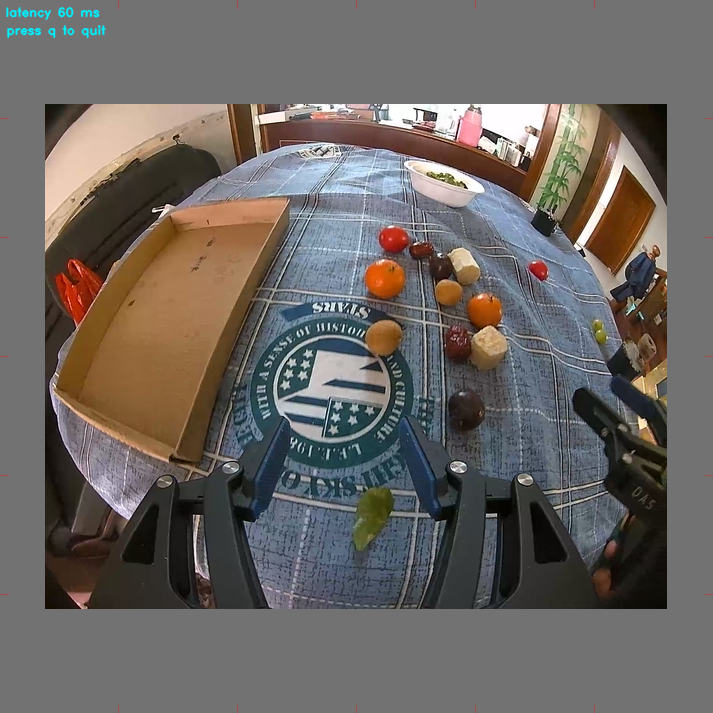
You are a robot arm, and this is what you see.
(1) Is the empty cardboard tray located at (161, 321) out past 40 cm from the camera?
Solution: no
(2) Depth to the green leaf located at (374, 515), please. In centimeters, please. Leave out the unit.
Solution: 12.2
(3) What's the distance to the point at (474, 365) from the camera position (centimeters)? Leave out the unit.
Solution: 18.4
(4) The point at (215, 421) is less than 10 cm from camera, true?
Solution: no
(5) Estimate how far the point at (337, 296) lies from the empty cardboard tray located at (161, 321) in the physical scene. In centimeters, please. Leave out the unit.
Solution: 18.0
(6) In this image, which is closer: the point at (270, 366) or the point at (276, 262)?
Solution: point at (270, 366)
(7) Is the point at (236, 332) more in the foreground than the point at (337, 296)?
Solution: yes
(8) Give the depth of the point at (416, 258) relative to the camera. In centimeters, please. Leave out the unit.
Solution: 24.5
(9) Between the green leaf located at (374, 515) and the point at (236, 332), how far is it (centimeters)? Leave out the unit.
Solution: 16.5
